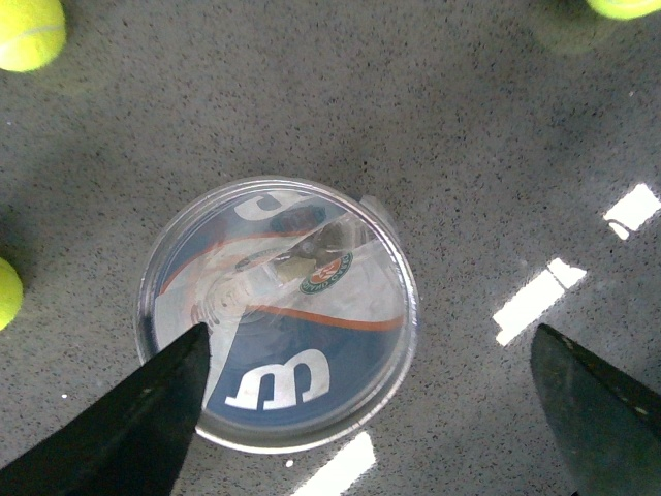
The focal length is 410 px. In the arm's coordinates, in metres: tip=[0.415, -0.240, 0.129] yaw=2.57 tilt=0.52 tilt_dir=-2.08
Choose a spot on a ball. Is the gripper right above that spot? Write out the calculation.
Ball: at (33, 35)
Where the gripper would land: (347, 281)
Gap right in the picture ≈ -0.205 m
Gap up in the picture ≈ 0.157 m
Picture right, in the arm's axes = (cos(yaw), sin(yaw)) = (cos(2.57), sin(2.57)) = (-0.841, 0.541)
Picture up, in the arm's axes = (-sin(yaw), cos(yaw)) = (-0.541, -0.841)
Move = gap right × picture right + gap up × picture up = -0.205 × (-0.841, 0.541) + 0.157 × (-0.541, -0.841) = (0.087, -0.243) m
New position = tip + move = (0.415, -0.240) + (0.087, -0.243) = (0.502, -0.483) m
Distance to move = √(0.087² + (-0.243)²) = 0.258 m
Lined up (within 0.02 m)? 0.258 ≥ 0.02, so no
